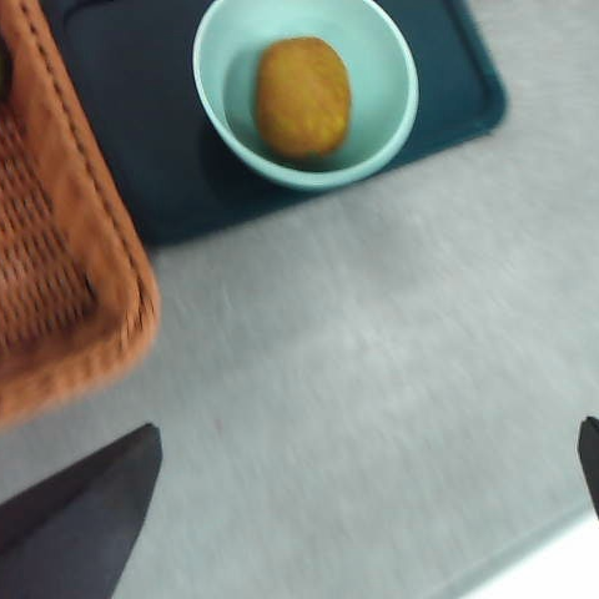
If the dark tray at x=184, y=186 is the target, which direction of camera turn would worsen the aim, left or right? right
Would nudging the camera rightward bring the dark tray at x=184, y=186 closer to the middle of the view? no
